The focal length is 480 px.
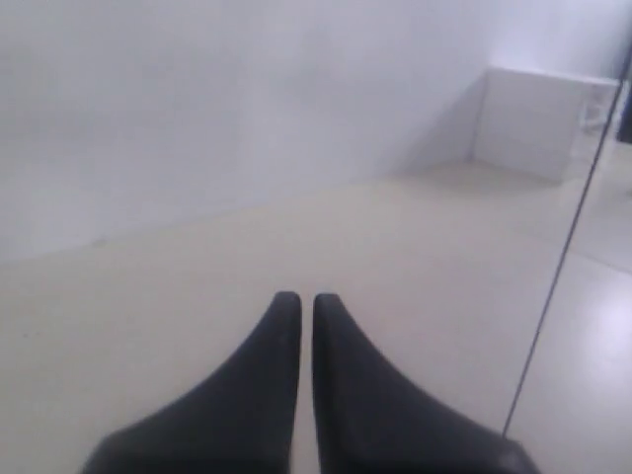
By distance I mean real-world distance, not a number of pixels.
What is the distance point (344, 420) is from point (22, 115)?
22.10 inches

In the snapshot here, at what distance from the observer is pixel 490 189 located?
41.00 inches

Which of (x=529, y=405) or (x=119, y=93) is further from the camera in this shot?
(x=119, y=93)

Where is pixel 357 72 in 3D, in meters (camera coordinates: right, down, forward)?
(0.075, -0.245, 0.836)

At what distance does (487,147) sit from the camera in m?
1.209

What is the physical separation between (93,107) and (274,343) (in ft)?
1.815

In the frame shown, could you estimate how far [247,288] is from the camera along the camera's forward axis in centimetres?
56.9

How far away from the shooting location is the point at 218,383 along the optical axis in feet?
0.246

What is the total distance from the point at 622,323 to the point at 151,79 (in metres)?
0.637

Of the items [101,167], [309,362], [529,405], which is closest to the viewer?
[309,362]

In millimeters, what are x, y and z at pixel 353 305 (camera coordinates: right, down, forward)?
(44, 104, 559)

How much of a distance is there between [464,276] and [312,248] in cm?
21.0

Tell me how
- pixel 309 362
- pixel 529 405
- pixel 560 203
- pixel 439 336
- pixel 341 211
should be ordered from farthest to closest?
1. pixel 560 203
2. pixel 341 211
3. pixel 439 336
4. pixel 529 405
5. pixel 309 362

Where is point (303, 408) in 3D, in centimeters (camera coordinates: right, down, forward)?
(-0.9, 16.1, 40.6)

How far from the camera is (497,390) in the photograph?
1.480 feet

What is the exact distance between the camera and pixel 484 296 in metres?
0.609

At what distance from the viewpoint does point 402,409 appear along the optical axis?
2.65 inches

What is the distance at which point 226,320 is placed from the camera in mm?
507

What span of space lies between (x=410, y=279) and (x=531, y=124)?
27.16 inches

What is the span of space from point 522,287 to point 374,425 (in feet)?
2.103

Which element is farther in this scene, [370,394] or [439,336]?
[439,336]

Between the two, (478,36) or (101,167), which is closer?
(101,167)

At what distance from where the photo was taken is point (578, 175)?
1159mm
